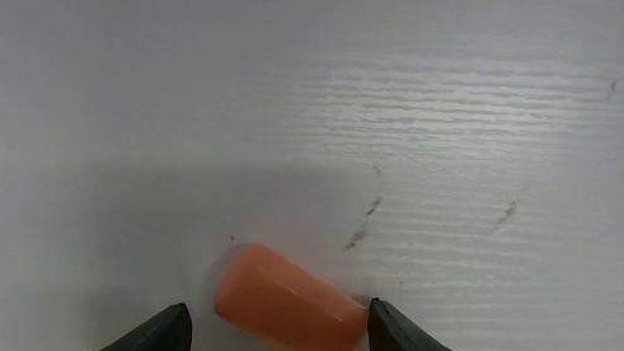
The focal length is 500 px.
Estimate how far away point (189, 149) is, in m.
0.143
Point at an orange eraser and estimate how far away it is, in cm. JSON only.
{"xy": [289, 308], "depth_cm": 13.9}
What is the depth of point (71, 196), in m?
0.146
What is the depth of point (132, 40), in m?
0.139
